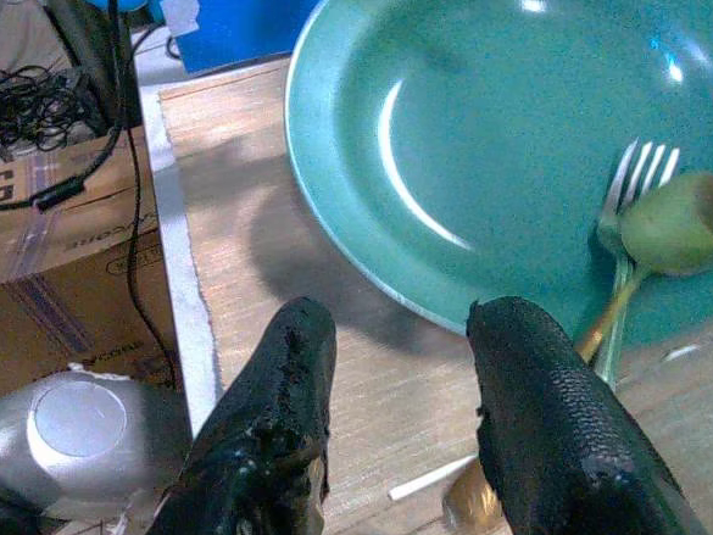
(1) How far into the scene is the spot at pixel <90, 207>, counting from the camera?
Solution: approximately 26.6 in
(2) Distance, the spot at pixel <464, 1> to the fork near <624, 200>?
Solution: approximately 4.6 in
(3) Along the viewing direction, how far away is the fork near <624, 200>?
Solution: approximately 7.5 in
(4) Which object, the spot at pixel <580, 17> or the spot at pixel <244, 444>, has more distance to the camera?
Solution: the spot at pixel <580, 17>
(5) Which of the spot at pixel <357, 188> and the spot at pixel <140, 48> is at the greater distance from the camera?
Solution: the spot at pixel <140, 48>
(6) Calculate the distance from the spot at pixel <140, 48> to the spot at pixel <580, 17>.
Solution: approximately 16.5 in
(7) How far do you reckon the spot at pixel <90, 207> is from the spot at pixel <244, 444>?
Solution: approximately 28.0 in
